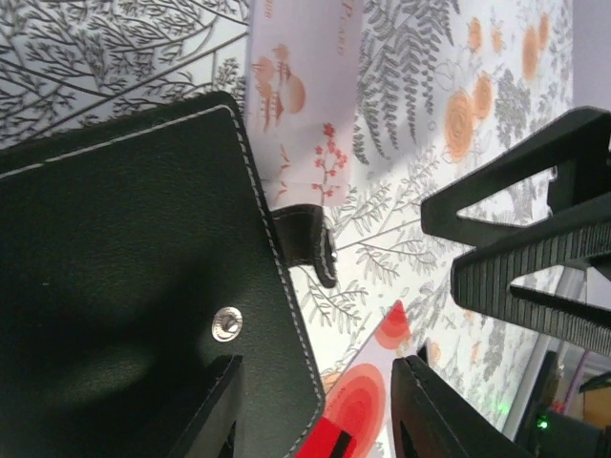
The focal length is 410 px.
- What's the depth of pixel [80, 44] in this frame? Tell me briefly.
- Pixel [80, 44] sits 9.3 centimeters from the camera.
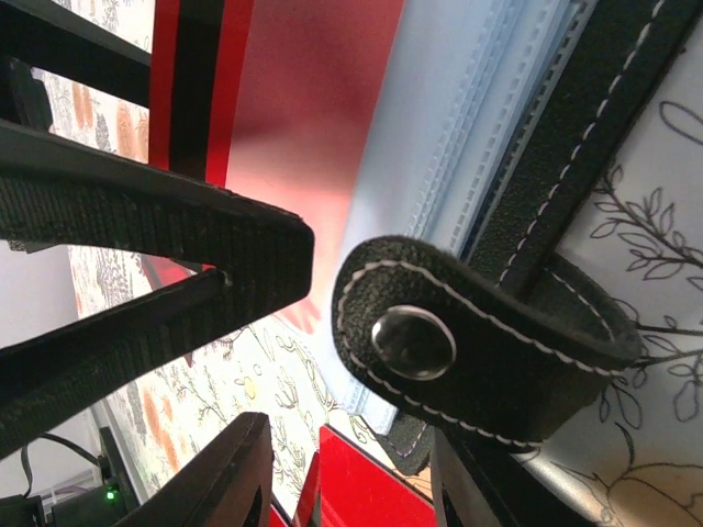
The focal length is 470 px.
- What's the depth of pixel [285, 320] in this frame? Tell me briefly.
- Pixel [285, 320] sits 14.5 centimeters from the camera.
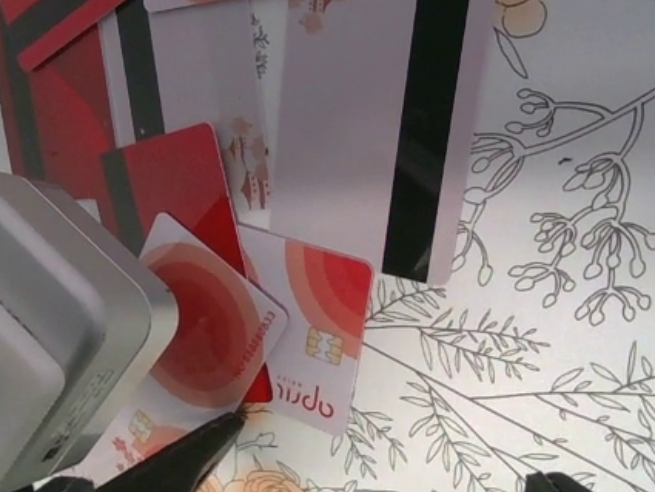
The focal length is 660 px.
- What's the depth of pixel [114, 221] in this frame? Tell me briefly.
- Pixel [114, 221] sits 21.7 centimeters from the camera.
